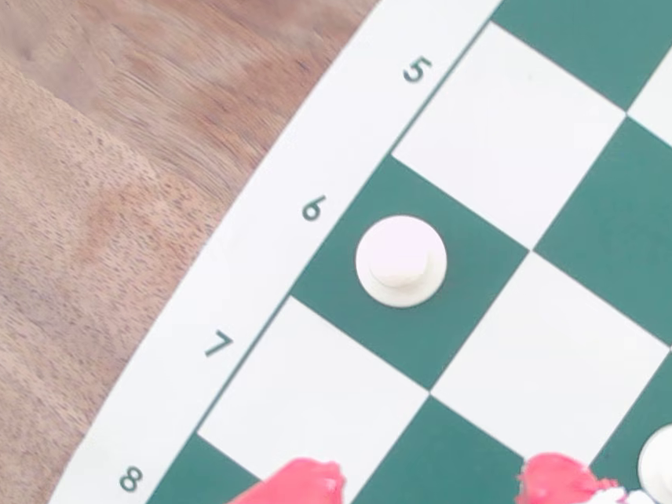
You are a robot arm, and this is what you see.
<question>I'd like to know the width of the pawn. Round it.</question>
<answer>2 centimetres</answer>
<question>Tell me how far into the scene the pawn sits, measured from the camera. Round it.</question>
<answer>20 centimetres</answer>
